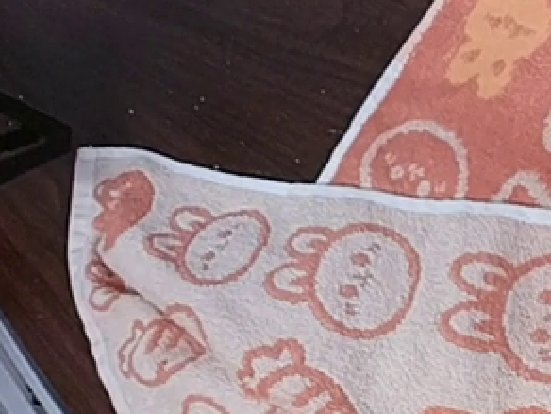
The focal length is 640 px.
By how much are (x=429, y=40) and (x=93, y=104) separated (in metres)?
0.233

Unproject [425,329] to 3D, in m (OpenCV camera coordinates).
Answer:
(0.056, 0.047, 0.237)

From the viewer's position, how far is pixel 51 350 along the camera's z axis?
37.5 centimetres

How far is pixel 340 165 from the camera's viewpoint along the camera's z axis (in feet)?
0.959

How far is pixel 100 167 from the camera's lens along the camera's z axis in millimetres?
378

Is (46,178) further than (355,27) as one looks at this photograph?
Yes

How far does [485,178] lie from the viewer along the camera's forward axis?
9.90 inches

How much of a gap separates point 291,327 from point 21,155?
0.580 feet

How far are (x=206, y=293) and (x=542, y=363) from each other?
5.64 inches

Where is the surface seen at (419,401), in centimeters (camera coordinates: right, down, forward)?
(5.1, 7.2, 22.5)

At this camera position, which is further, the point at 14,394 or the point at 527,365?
the point at 14,394

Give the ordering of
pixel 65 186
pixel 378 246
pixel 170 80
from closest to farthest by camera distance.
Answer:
pixel 378 246, pixel 170 80, pixel 65 186

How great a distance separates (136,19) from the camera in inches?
16.26

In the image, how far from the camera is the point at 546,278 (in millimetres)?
225

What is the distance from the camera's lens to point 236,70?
1.138 feet

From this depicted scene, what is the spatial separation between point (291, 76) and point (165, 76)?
94mm

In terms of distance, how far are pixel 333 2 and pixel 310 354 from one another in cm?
18.1

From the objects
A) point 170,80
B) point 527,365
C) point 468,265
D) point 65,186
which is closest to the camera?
point 527,365

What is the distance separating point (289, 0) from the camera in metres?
0.340

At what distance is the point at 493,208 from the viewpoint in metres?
0.245

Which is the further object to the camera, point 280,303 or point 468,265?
point 280,303

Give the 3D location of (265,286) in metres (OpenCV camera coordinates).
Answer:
(-0.005, 0.034, 0.278)

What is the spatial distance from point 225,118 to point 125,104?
0.286 ft
